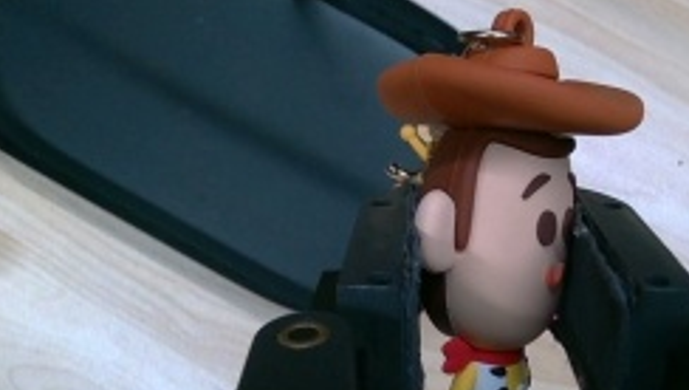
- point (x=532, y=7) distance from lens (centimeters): 31.7
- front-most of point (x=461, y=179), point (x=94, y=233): point (x=461, y=179)
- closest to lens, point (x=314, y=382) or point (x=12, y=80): point (x=314, y=382)
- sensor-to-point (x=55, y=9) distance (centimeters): 33.8
